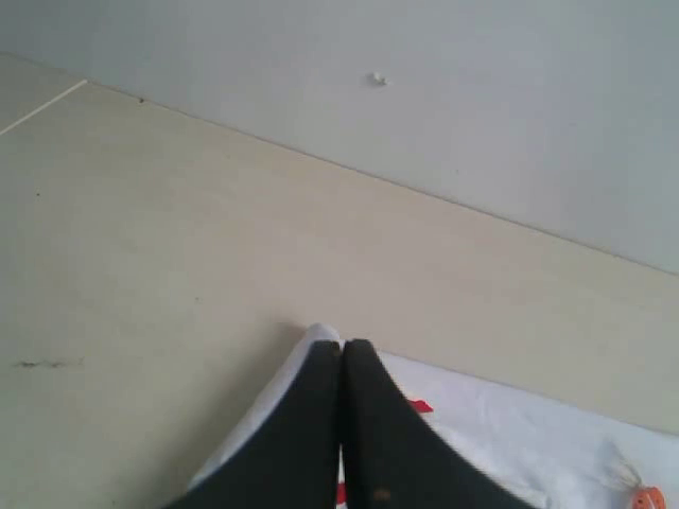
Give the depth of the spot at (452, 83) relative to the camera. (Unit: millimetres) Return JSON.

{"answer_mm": 465}

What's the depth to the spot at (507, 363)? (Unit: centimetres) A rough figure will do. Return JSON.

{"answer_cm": 42}

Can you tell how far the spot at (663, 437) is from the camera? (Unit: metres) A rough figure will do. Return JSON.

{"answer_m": 0.37}

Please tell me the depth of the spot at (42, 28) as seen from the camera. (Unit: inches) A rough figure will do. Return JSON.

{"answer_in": 28}

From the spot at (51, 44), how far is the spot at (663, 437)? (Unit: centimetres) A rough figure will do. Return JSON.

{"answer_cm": 83}

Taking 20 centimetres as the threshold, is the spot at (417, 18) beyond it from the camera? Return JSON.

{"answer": true}

